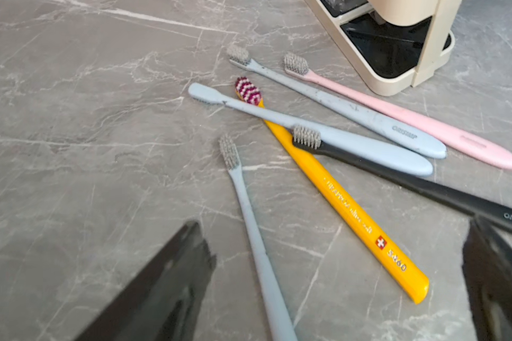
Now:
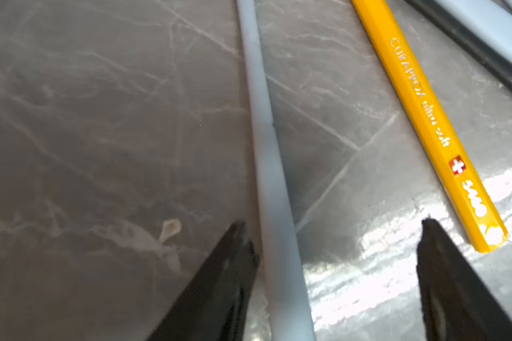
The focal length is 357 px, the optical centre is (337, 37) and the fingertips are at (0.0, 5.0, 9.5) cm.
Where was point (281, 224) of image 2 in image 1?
[282, 322]
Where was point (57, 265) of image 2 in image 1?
out of view
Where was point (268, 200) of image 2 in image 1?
[272, 307]
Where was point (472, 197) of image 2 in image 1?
[397, 261]
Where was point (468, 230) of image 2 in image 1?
[403, 287]
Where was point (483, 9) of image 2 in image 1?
[373, 146]
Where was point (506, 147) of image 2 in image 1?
[416, 225]
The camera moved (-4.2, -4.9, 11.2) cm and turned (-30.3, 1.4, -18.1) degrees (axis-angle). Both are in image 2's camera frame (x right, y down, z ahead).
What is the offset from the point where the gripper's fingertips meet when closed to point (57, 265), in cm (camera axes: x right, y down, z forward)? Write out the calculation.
Match in image 1: out of view, so can't triangulate
Estimated depth: about 11.8 cm
Right of the camera: about -9.2 cm
Down from the camera: about 7.1 cm
From the fingertips = (right, down, depth) - fingertips = (-9.2, 7.1, 11.8) - (0.0, 5.0, 9.5) = (-9.2, 2.1, 2.3) cm
Between the fingers? no
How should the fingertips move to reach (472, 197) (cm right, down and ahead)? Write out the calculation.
Match in image 1: (397, 261)
Lens distortion: small
Corrected for the turn = (397, 261) rotated by (30.3, -1.4, 18.1) degrees = (345, 55)
Disparity in y = 55 - 197 = -142 px
Pixels from centre = 55 - 37 = 18 px
Depth = (focal length * move down - pixels from centre * move ahead) / disparity = (357 * (-4.9) - 18 * 11.2) / (-142) = (-1749.3 - 201.6) / (-142) = -1950.9 / (-142) = 13.7 cm
Right of the camera: about 5.2 cm
Down from the camera: about 5.8 cm
From the fingertips = (right, down, depth) - fingertips = (5.2, 5.8, 13.7) - (0.0, 5.0, 9.5) = (5.2, 0.8, 4.2) cm
Between the fingers? no
